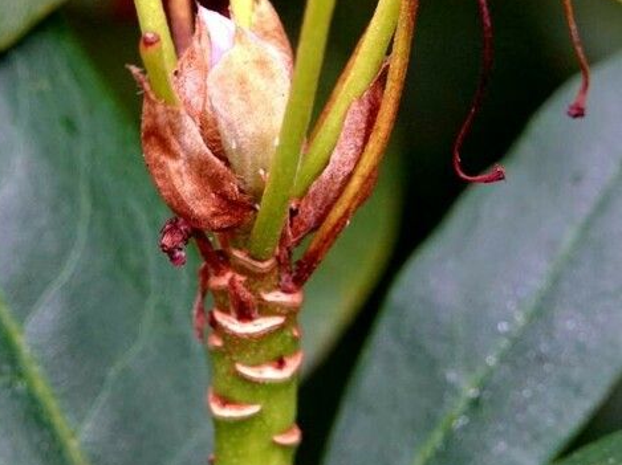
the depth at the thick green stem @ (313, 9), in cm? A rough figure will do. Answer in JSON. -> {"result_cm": 16}
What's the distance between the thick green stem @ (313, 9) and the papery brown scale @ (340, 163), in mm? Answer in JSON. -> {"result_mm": 22}
